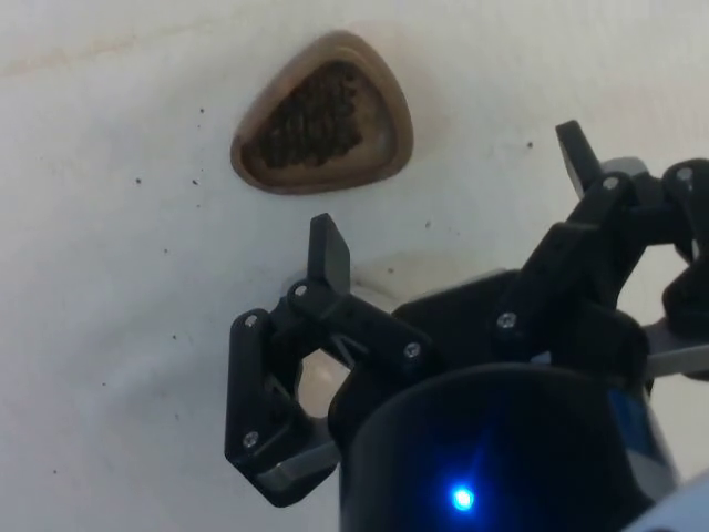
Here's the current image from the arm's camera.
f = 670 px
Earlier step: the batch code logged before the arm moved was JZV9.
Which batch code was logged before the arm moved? JZV9
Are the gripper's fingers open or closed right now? The gripper is open.
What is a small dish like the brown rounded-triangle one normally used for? Holding small items or food
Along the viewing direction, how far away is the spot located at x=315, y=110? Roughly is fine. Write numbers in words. Three hundred forty-five millimetres.
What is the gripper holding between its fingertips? Nothing
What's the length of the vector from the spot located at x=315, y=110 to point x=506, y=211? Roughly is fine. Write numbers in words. One hundred twenty-three millimetres.
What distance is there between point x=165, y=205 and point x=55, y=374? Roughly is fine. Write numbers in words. One hundred fifty-seven millimetres.
